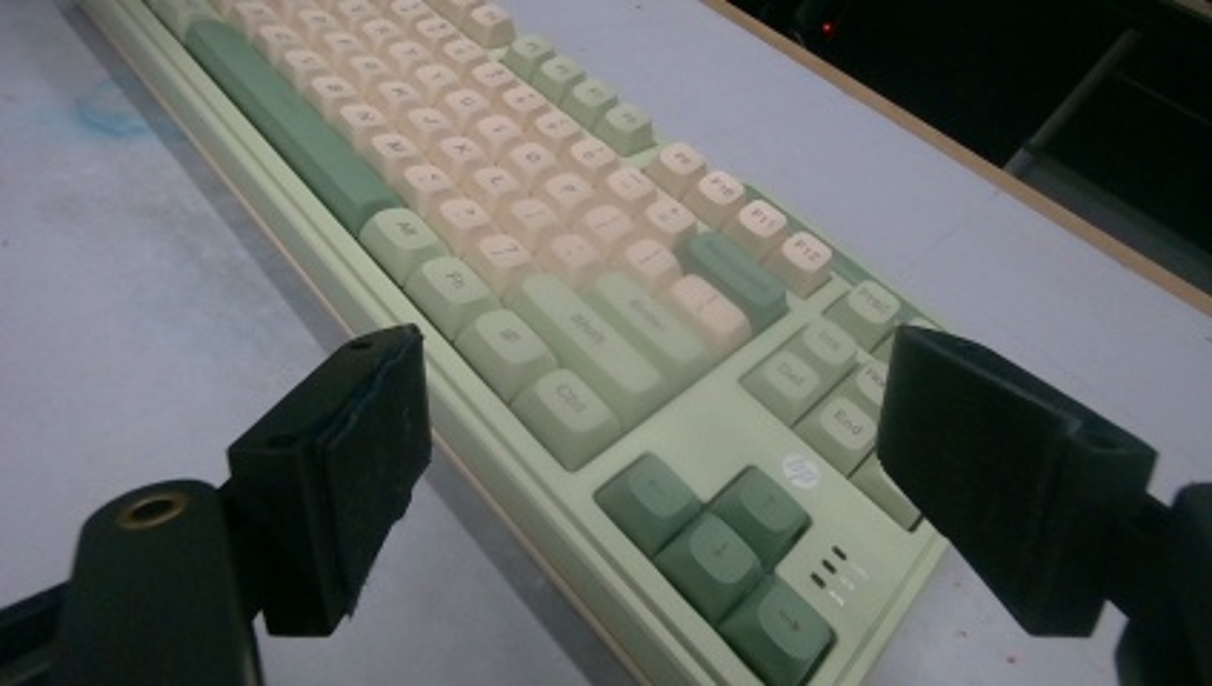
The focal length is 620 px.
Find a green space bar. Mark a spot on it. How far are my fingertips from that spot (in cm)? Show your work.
Where the fingertips would meet: pixel (653, 379), depth: about 11.2 cm
Green space bar: pixel (341, 178), depth: about 18.2 cm
Ahead = object depth - fingertip depth = 18.2 - 11.2 = 7.0 cm
Right of the fingertips: about -8.6 cm
Down from the fingertips: about -5.5 cm
Straight-line distance = sqrt(ahead^2 + right^2 + down^2) = sqrt(7.0^2 + (-8.6)^2 + (-5.5)^2) = 12.4 cm
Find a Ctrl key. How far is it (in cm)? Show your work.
Pixel: (570, 421)
Edges: (536, 383), (598, 450)
Span in the image = sqrt((598 - 536)^2 + (450 - 383)^2) = 91 px
True span: about 2.2 cm
Depth = focal length * true span / span in the image = 620 * 2.2 / 91 = 15.0 cm
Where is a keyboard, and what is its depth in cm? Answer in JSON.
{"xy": [653, 321], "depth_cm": 17.3}
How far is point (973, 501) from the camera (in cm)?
7.9
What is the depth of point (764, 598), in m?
0.127
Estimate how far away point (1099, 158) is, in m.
1.331
